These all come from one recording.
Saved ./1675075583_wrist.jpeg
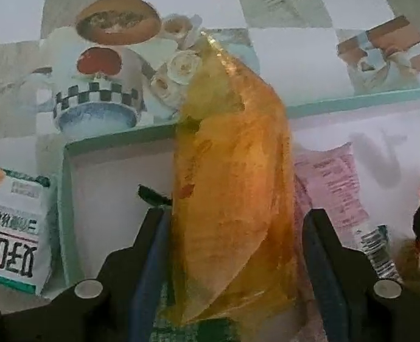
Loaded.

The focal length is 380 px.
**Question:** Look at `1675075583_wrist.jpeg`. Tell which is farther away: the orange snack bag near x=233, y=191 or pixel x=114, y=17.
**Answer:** pixel x=114, y=17

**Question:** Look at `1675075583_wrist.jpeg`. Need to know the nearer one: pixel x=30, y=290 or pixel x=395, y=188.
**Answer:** pixel x=30, y=290

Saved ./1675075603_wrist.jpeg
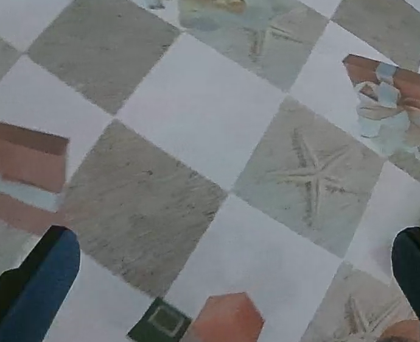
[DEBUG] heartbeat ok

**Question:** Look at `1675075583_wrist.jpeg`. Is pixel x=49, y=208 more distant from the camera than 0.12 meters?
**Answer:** Yes

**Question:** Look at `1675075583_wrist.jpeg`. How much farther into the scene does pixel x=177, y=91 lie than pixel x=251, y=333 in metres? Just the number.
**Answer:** 0.055

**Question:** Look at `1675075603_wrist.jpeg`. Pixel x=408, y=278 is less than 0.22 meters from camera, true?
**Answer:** Yes

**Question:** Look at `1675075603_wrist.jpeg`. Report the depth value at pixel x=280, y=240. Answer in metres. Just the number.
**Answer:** 0.172

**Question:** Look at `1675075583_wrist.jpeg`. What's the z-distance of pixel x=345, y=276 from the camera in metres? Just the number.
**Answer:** 0.083

